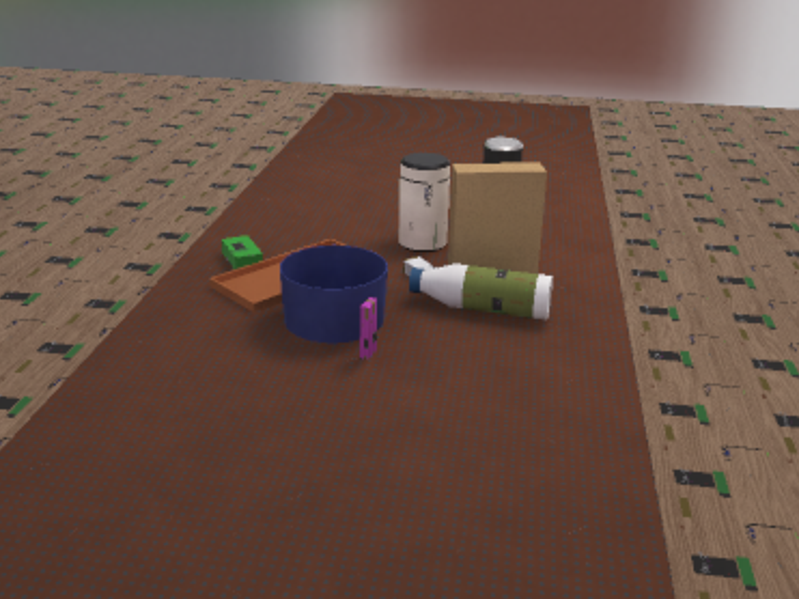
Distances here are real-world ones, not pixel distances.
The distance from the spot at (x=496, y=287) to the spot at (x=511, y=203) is 11 centimeters.
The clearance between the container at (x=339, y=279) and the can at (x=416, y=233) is 16 centimeters.
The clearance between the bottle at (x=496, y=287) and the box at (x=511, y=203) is 2 centimeters.
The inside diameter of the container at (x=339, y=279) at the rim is 12 centimeters.
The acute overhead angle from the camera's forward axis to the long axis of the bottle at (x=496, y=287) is 75 deg.
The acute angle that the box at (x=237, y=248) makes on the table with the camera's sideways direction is 65 deg.
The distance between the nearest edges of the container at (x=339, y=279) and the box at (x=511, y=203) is 10 centimeters.
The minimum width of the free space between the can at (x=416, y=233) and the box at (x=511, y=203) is 7 centimeters.
